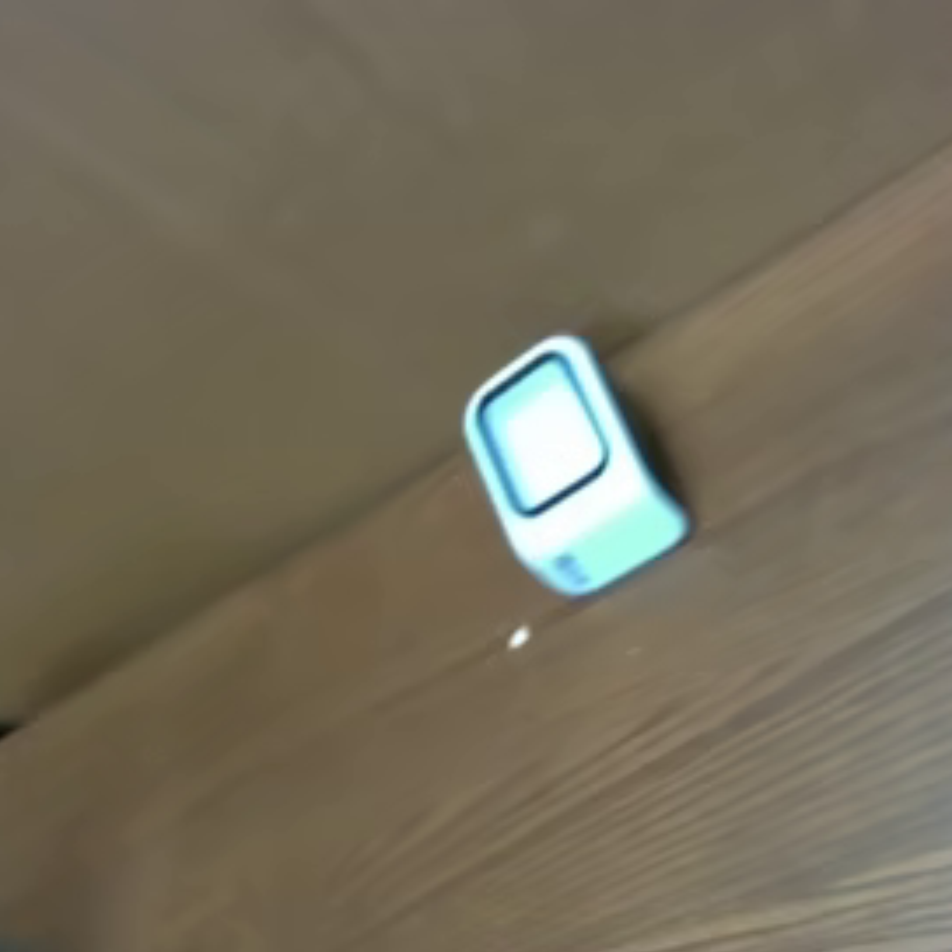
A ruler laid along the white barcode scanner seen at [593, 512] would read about 144 mm.
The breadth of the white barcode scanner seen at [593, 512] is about 93 mm.
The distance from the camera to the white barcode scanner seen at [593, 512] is 641 mm.
